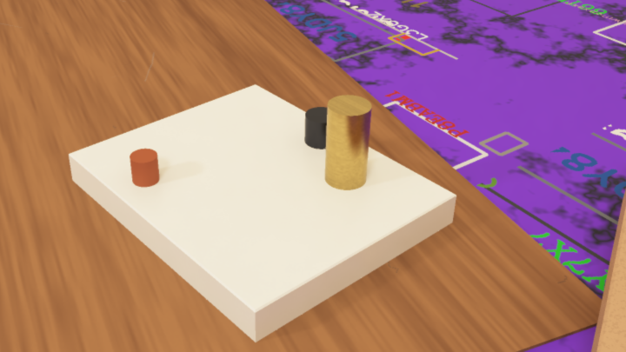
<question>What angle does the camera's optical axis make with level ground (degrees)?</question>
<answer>33 degrees</answer>
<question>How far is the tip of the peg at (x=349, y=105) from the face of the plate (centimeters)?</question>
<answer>2.9 centimeters</answer>
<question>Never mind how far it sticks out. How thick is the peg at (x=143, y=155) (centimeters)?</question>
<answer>0.9 centimeters</answer>
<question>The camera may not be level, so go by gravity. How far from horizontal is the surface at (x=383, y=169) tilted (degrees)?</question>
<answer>0 degrees</answer>
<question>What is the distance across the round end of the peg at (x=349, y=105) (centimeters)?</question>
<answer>1.4 centimeters</answer>
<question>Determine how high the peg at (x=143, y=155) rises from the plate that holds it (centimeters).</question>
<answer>1.0 centimeters</answer>
